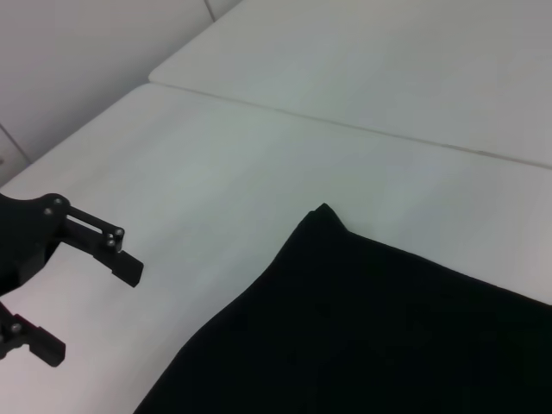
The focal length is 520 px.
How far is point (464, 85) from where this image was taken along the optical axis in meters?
0.532

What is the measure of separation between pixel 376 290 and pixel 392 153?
0.529ft

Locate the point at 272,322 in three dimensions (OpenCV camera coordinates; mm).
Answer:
(-7, 86, 398)

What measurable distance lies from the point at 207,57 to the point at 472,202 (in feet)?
1.764

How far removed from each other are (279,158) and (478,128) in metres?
0.198

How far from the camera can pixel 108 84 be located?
853mm

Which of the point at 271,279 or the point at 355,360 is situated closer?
the point at 355,360

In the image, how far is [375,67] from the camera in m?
0.619

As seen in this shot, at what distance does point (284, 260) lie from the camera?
0.440 meters

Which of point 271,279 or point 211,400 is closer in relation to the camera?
point 211,400

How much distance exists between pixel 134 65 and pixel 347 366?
2.243 feet

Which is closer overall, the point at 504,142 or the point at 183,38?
the point at 504,142

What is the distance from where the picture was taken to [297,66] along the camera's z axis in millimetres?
693

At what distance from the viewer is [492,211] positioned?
0.406m

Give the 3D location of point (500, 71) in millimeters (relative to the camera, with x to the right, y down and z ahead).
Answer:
(219, -138, 528)

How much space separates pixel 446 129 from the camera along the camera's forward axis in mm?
494

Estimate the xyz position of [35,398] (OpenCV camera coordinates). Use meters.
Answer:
(-0.201, 0.155, 0.433)

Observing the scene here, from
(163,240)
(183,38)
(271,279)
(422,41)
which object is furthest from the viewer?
(183,38)

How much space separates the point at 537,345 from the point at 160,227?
0.365 metres

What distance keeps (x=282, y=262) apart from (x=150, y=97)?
45.9cm

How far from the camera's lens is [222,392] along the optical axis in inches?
14.52

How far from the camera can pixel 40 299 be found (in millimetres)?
527

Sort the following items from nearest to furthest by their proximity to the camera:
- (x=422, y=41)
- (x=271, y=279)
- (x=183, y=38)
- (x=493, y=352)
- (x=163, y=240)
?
(x=493, y=352) < (x=271, y=279) < (x=163, y=240) < (x=422, y=41) < (x=183, y=38)
